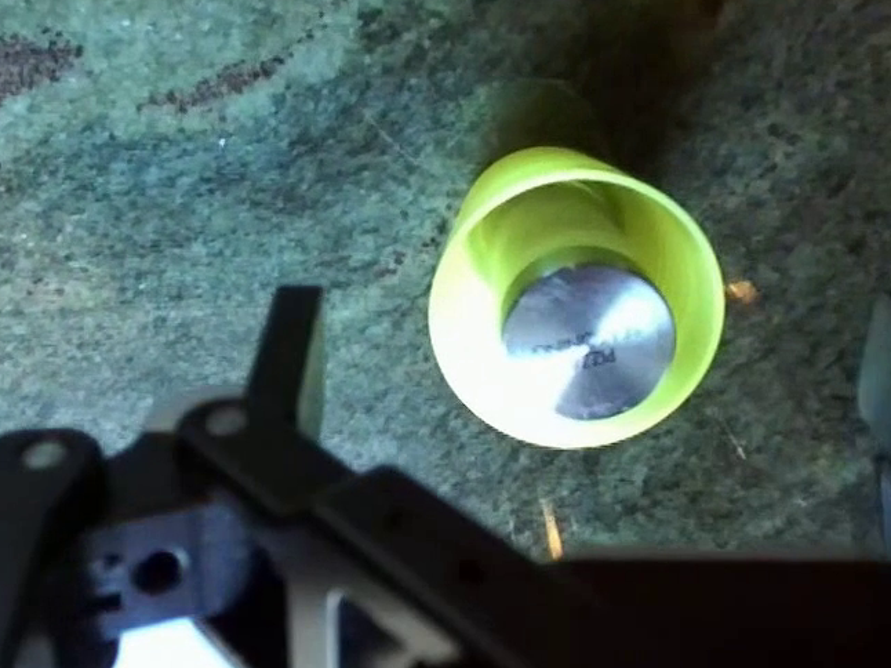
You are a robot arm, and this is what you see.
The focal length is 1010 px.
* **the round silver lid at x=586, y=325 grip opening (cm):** 4.2
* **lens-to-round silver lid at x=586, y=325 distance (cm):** 25.4
